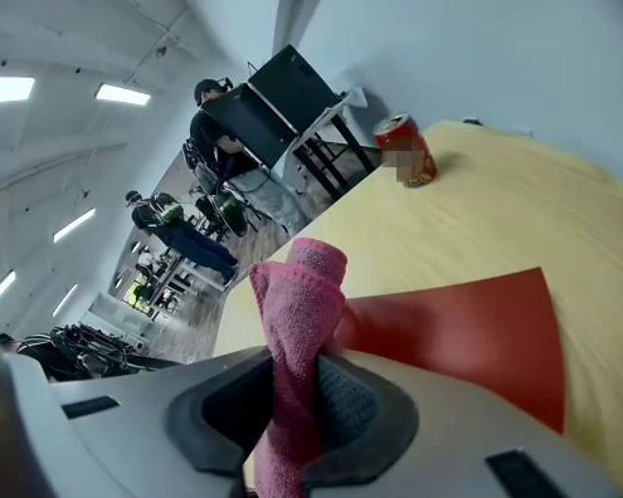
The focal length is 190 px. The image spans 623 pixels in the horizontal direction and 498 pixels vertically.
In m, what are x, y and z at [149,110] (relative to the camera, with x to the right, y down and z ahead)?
(-3.454, -3.033, 2.696)

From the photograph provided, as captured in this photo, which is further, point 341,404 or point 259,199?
point 259,199

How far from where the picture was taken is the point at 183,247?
2.103 metres

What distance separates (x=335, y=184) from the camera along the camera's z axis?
6.876ft

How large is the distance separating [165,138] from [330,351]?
16.803 ft

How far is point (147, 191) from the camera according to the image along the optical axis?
358.7cm

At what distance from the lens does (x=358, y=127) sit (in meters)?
1.827

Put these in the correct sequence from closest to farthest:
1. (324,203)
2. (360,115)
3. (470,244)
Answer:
1. (470,244)
2. (360,115)
3. (324,203)

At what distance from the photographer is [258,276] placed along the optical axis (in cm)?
11.0

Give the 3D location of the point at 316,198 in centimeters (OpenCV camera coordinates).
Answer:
(6.5, -62.1, 227.0)

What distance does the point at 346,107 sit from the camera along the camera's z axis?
1.650 metres

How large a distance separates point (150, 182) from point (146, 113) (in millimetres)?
1620

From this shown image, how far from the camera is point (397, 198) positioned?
24.8 centimetres

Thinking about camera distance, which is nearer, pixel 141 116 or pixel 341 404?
pixel 341 404

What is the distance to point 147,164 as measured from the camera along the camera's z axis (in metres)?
3.283

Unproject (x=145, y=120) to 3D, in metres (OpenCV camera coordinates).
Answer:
(-3.581, -2.845, 2.773)

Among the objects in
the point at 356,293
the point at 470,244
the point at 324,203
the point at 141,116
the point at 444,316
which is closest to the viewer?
the point at 444,316

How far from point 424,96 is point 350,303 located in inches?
48.15

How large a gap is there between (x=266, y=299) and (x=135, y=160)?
544.0cm

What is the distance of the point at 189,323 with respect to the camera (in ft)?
8.627

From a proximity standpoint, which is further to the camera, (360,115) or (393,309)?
(360,115)

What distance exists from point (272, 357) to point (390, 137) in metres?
0.238

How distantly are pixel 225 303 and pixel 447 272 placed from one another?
45.6 centimetres
